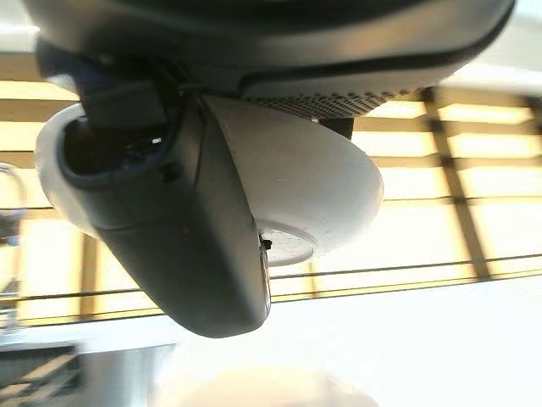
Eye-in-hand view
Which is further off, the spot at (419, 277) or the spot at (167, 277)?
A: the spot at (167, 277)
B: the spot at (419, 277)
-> B
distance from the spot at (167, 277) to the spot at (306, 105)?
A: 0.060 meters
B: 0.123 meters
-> A
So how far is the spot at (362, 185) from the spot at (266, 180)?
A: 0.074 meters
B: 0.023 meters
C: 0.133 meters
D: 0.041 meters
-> D
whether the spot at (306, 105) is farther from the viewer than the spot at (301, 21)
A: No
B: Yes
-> B
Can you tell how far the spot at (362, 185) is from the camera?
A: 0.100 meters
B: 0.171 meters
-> A
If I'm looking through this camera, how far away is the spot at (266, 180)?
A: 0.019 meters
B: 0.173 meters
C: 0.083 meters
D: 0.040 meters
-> C
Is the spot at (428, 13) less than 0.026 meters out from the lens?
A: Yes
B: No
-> B
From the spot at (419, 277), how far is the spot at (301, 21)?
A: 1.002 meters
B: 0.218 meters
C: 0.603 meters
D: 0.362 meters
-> A
